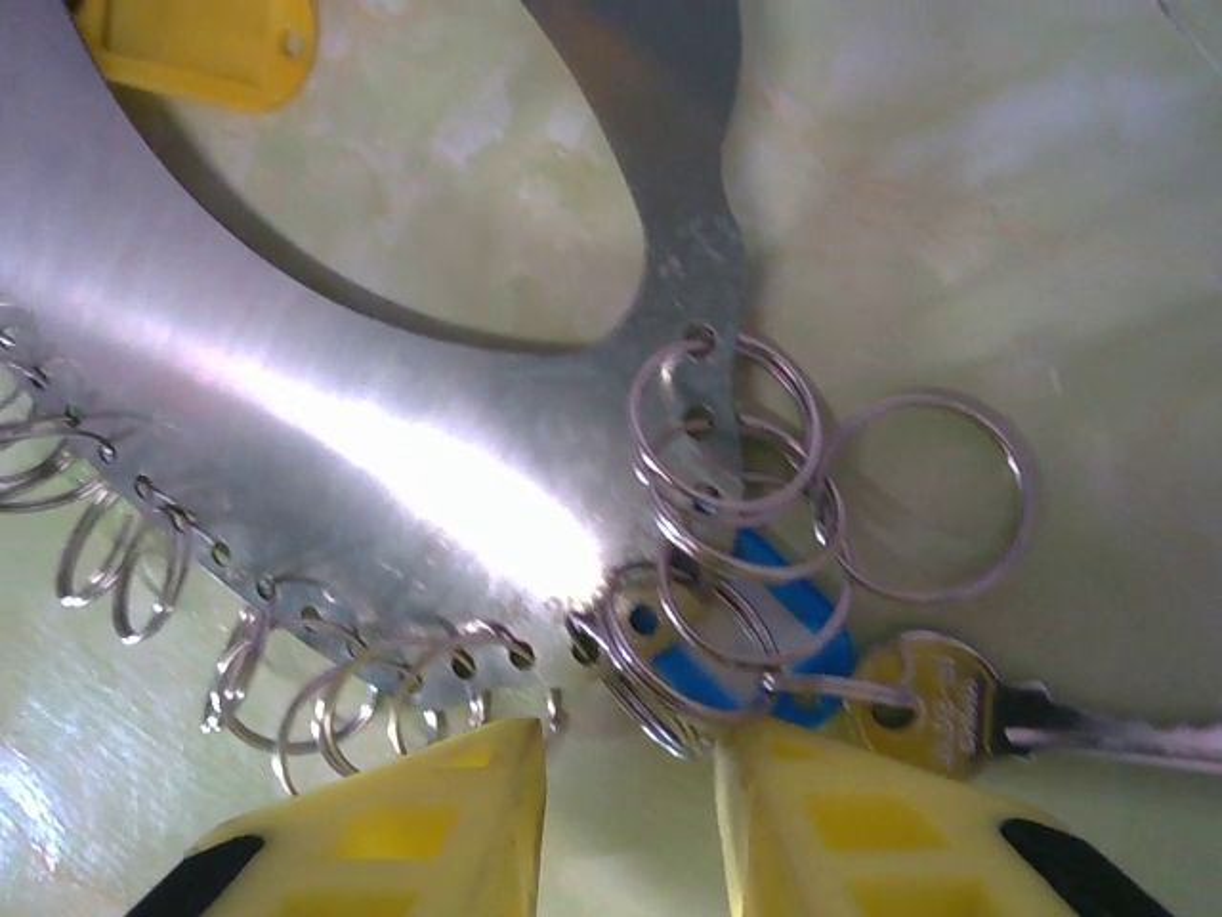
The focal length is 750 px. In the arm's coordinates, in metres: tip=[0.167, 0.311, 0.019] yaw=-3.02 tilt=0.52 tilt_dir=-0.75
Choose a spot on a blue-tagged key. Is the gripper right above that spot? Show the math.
Blue-tagged key: pixel (774, 597)
Going straight down, the gripper lands at: (649, 727)
Error right in the image ≈ 0.017 m
Error up in the image ≈ 0.018 m
Image right, in the arm's axes = (cos(yaw), sin(yaw)) = (cos(-3.02), sin(-3.02)) = (-0.993, -0.121)
Image up, in the arm's axes = (-sin(yaw), cos(yaw)) = (0.121, -0.993)
Move = error right · image right + error up · image up = 0.017 · (-0.993, -0.121) + 0.018 · (0.121, -0.993) = (-0.015, -0.020) m
New position = tip + move = (0.167, 0.311) + (-0.015, -0.020) = (0.152, 0.291) m
Length of the move = √((-0.015)² + (-0.020)²) = 0.025 m
Lined up (within 0.02 m)? 0.025 ≥ 0.02, so no
